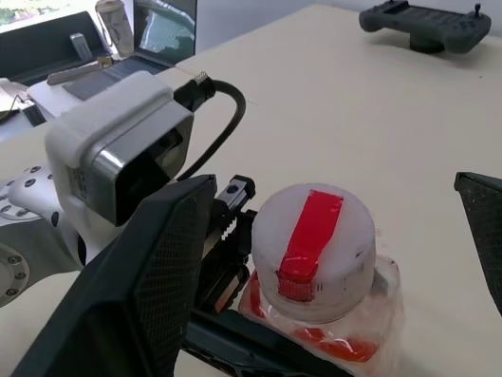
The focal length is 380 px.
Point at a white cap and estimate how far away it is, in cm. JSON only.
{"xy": [313, 251], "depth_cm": 10.0}
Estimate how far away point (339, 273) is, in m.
0.097
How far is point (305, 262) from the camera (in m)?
0.098
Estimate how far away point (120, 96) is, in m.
0.128
